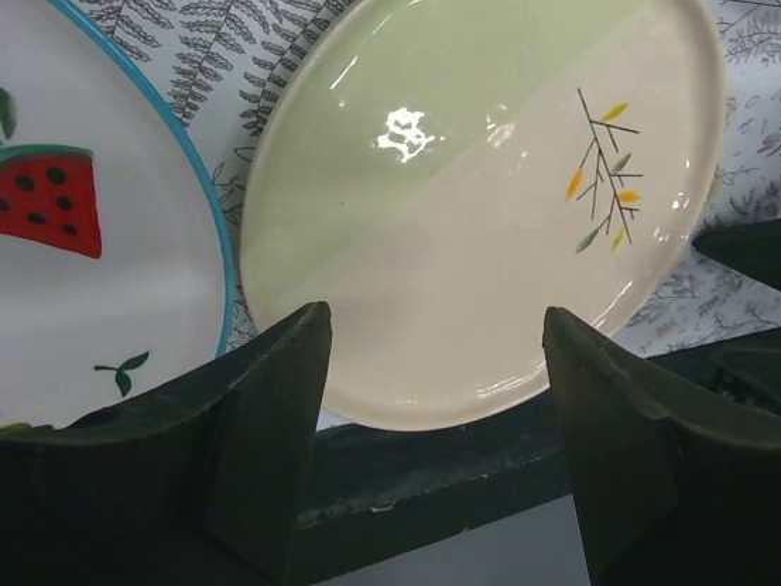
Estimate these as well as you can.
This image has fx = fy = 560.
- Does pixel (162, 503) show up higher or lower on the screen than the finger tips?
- lower
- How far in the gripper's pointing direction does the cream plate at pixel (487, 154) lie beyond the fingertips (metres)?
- approximately 0.073m
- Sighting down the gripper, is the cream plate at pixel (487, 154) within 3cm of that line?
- yes
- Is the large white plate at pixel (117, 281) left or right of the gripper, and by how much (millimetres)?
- left 94mm
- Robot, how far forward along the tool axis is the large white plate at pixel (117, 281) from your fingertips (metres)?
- approximately 0.015m
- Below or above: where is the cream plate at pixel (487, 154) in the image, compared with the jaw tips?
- above
